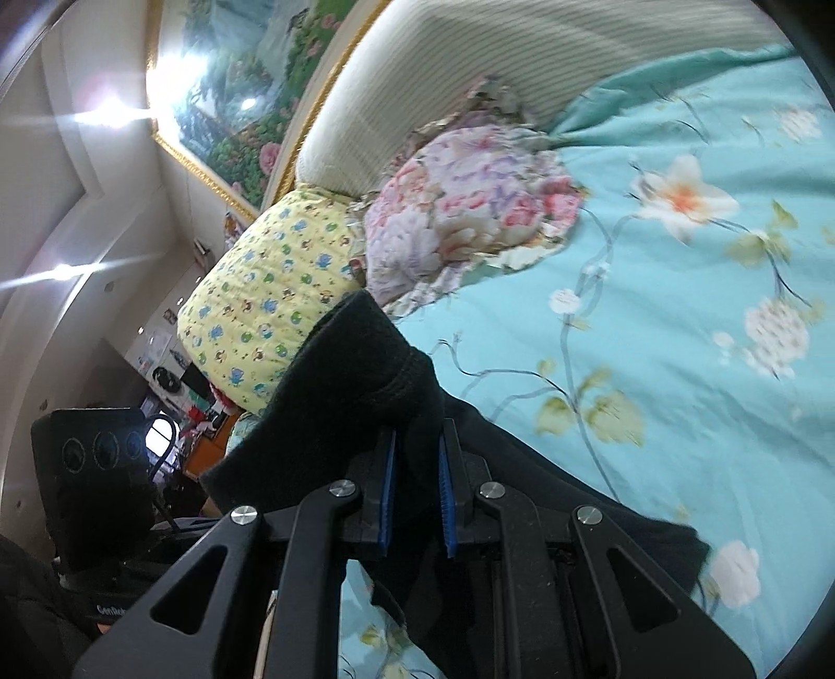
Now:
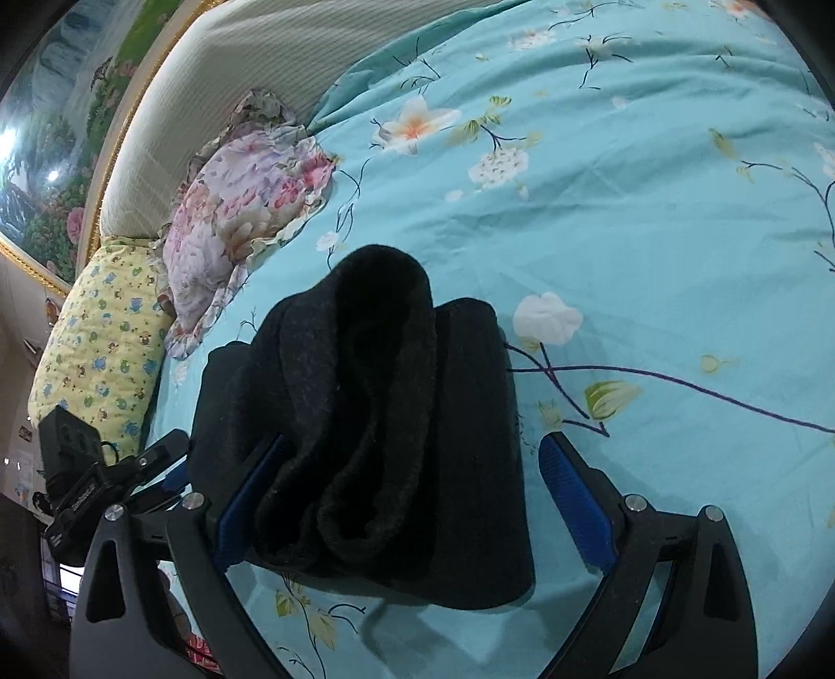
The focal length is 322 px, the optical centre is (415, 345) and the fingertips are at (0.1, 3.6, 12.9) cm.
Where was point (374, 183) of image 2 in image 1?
[632, 252]
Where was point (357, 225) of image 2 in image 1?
[605, 305]
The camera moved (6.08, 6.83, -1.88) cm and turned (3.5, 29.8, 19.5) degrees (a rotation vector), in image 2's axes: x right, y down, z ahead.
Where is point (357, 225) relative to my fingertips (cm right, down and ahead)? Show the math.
Match in image 1: (605, 305)
Lens distortion: significant, but it mostly cancels in the depth
Corrected for the turn = (605, 305) rotated by (-3.5, -29.8, -19.5) degrees = (404, 302)
Shift in y = 302 - 225 = 77 px
Pixels from centre = 302 - 345 = -43 px
Depth = (focal length * move down - pixels from centre * move ahead) / shift = (322 * 6.83 - (-43) * (-1.88)) / 77 = (2199.26 - 80.84) / 77 = 2118.42 / 77 = 27.5 cm
Right of the camera ~ -5.2 cm
Down from the camera ~ -10.9 cm
From the fingertips = (right, down, depth) - fingertips = (-5.2, -10.9, 27.5) - (0.1, 3.6, 12.9) = (-5.3, -14.5, 14.6) cm
Would closing now pinch that exact spot? no
